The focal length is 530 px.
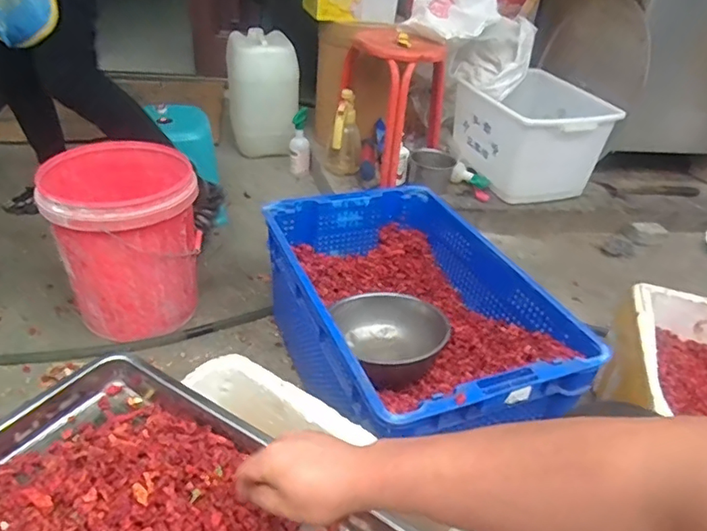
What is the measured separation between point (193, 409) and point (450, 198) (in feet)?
4.417

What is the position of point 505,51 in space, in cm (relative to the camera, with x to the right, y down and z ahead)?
(55.2, -77.7, 191.9)

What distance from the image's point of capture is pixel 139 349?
3.926ft

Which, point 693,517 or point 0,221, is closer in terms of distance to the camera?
point 693,517

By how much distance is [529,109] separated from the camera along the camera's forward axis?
2083 millimetres

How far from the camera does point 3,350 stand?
3.898ft

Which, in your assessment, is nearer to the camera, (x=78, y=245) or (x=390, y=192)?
(x=78, y=245)

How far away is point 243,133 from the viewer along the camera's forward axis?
2.021 m

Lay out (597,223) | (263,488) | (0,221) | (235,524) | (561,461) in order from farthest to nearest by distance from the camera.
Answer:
(597,223) > (0,221) > (235,524) > (263,488) > (561,461)

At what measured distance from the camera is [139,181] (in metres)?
1.306

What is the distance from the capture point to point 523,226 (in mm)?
1853

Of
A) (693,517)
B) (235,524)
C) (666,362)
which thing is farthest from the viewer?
(666,362)

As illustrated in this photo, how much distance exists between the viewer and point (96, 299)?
3.788 ft

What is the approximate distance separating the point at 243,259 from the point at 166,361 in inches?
21.48

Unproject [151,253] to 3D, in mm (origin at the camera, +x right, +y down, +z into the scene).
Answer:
(-426, -26, 1115)

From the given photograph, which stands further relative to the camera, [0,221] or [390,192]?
[0,221]

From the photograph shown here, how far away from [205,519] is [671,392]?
3.013ft

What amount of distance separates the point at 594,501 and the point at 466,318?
88.0cm

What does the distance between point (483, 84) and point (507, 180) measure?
376mm

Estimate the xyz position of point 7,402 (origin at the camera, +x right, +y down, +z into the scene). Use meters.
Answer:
(-0.700, 0.277, 1.069)

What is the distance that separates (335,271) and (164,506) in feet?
2.637

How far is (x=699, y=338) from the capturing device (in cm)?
117.7

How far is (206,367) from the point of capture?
76.7cm
